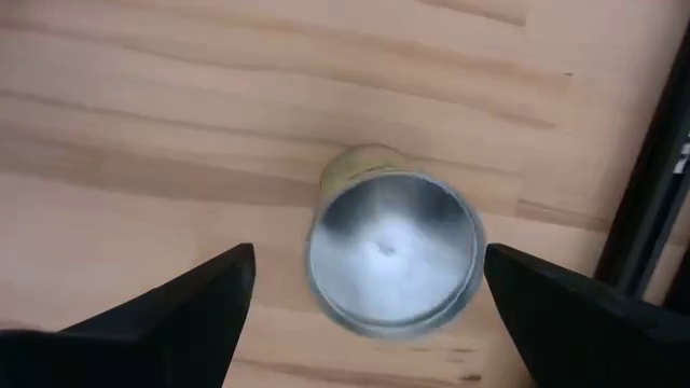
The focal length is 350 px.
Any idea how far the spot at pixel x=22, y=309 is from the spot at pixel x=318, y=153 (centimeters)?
24.1 centimeters
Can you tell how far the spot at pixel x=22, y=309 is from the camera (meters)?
0.250 meters
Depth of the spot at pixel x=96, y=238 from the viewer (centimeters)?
23.7 centimeters
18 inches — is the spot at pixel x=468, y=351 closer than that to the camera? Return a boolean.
true
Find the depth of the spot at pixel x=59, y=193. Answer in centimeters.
22.9 centimeters
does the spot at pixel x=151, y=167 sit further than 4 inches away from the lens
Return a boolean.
true
